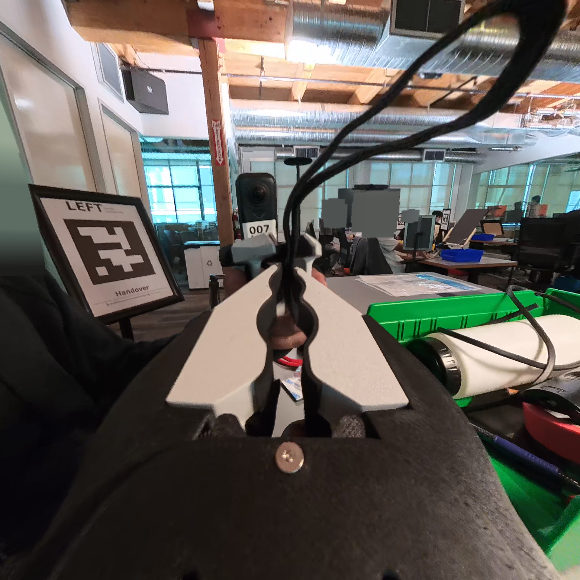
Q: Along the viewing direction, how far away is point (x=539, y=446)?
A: ~21 centimetres
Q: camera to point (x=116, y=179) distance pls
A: ~304 centimetres
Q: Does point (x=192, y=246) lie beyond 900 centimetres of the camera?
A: no
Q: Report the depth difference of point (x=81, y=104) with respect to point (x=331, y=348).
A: ~239 centimetres
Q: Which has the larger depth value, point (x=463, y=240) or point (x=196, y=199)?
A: point (x=196, y=199)
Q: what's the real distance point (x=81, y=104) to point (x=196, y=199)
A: ~235 centimetres
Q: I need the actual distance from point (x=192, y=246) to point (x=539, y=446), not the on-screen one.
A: ~423 centimetres
